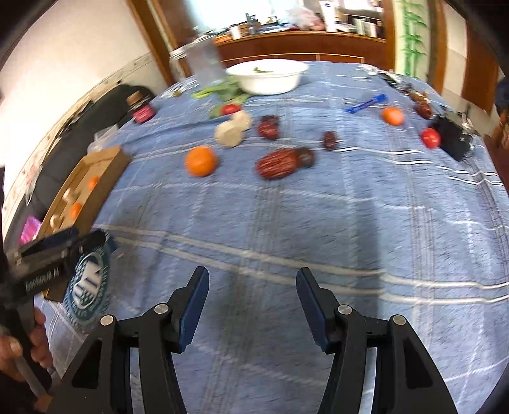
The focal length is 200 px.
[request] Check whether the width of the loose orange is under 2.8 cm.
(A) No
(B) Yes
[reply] A
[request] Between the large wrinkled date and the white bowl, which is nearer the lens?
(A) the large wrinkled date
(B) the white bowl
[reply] A
